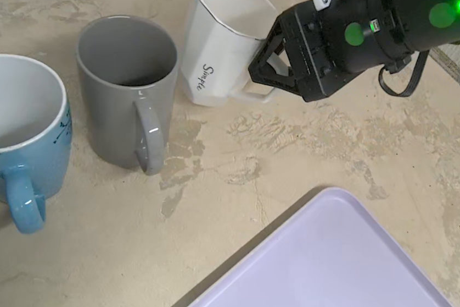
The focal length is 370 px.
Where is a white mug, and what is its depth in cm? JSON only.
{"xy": [222, 43], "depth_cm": 32.7}
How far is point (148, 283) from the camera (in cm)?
32.1
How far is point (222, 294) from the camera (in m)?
0.333
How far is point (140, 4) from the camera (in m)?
0.502
